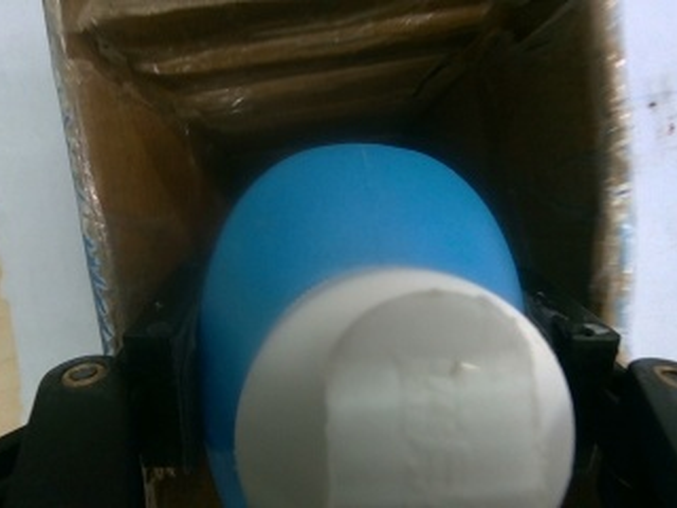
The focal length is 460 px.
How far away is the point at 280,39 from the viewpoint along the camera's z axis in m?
0.114

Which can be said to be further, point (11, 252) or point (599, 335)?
point (11, 252)

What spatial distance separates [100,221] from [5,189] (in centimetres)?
21.8

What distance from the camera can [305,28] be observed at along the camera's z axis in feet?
0.370

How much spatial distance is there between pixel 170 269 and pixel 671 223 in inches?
11.13

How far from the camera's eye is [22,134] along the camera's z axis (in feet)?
0.805

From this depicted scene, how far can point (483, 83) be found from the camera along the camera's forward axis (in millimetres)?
133

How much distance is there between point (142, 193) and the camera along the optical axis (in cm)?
10.7

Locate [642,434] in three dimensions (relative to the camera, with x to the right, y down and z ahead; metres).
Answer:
(0.041, 0.025, 0.066)

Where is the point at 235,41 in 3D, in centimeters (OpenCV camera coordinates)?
(-2.5, -5.2, 11.1)

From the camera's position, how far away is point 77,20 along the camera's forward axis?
8.7cm

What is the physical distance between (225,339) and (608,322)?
63 millimetres

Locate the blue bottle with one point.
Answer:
(362, 263)

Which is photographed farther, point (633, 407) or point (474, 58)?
point (474, 58)

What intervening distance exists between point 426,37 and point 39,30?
23.4 cm

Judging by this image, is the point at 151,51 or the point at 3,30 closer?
the point at 151,51

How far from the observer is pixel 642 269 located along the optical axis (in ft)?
0.887

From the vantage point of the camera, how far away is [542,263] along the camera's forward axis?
0.303ft
